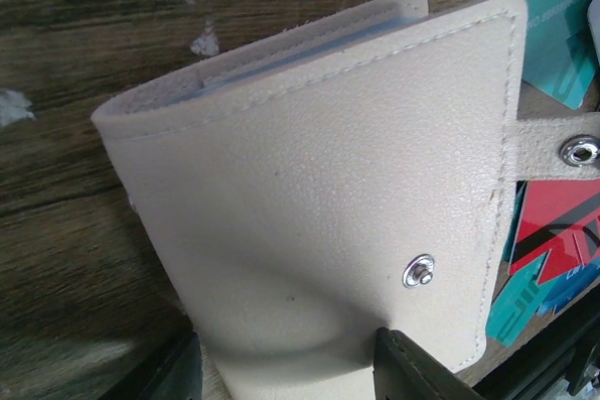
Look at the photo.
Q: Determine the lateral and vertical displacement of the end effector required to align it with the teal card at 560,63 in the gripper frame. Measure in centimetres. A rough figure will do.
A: 10 centimetres to the right; 6 centimetres up.
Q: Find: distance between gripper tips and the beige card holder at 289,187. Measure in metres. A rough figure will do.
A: About 0.05 metres.
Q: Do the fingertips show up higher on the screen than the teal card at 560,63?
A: No.
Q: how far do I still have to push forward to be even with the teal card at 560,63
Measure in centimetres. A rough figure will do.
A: About 7 centimetres.
